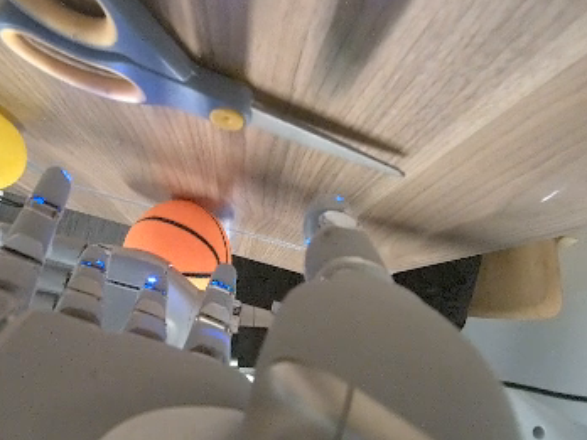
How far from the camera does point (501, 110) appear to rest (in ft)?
0.51

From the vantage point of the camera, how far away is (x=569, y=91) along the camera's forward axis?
143 millimetres

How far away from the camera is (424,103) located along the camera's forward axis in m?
0.16

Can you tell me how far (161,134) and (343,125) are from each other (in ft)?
0.39

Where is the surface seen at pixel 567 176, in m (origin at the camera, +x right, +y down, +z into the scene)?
(0.115, -0.016, 0.192)

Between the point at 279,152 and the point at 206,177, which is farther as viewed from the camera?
the point at 206,177

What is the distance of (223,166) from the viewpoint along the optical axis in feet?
0.85

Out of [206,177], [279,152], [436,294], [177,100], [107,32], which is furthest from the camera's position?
[436,294]

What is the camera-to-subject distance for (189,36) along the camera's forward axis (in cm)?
14.4

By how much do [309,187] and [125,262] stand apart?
0.14 m

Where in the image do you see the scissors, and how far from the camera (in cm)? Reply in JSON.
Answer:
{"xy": [125, 49], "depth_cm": 14.1}

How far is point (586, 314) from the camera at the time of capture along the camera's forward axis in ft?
3.61

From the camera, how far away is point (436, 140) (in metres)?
0.18

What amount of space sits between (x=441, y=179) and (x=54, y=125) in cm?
26.5

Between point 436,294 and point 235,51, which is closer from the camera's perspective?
point 235,51

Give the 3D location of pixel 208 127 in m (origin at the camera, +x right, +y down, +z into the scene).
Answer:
(-0.050, -0.049, 0.212)

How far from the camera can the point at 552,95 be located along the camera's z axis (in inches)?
5.72

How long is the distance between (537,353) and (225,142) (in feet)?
4.13
